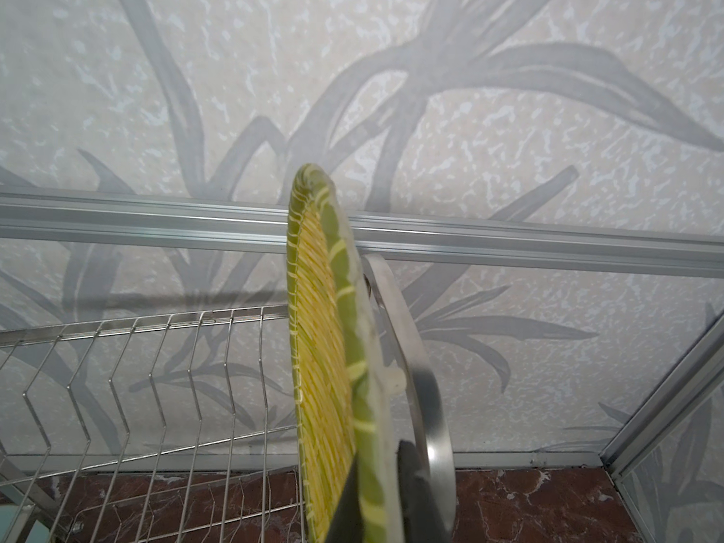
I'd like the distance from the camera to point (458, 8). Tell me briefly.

Roughly 0.227 metres.

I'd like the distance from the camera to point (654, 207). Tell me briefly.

Roughly 0.309 metres.

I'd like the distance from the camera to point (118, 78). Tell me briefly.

Roughly 0.255 metres.

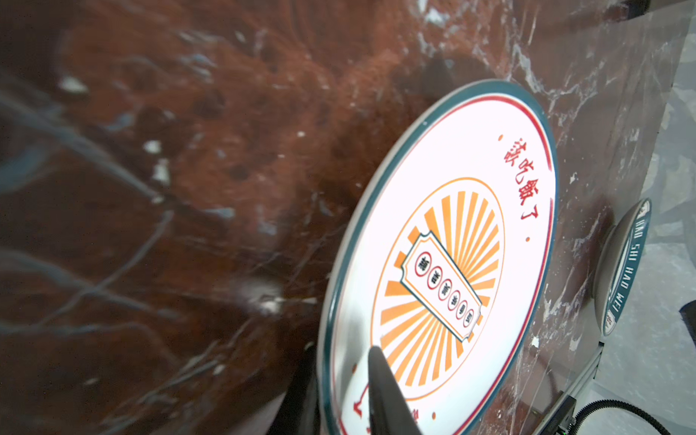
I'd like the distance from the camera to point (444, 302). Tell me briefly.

Roughly 0.135 metres.

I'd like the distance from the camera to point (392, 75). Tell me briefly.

Roughly 0.094 metres.

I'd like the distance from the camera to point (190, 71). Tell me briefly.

Roughly 0.060 metres.

